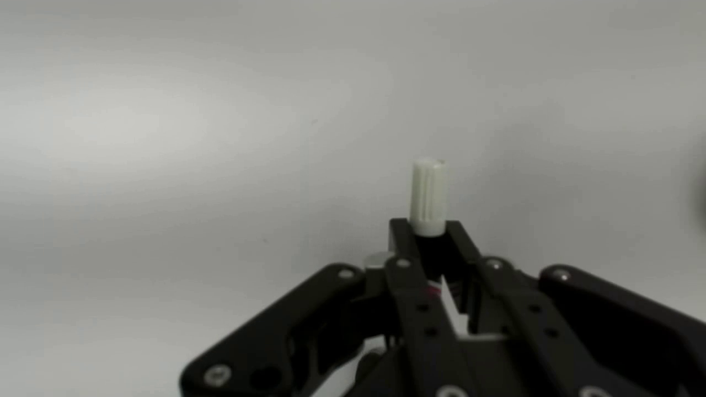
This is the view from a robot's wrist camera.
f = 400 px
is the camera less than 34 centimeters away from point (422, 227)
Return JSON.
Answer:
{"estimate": true}
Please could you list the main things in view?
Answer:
A black gripper, a white ribbed pen-like object, and a plain grey surface.
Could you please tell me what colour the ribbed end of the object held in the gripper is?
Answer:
The ribbed end is white.
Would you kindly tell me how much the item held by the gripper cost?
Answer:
I'm sorry, but the photo doesn't show what the item cost, so I can't tell.
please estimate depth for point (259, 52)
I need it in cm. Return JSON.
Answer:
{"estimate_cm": 21.3}
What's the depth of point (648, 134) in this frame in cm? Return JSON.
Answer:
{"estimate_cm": 20.6}
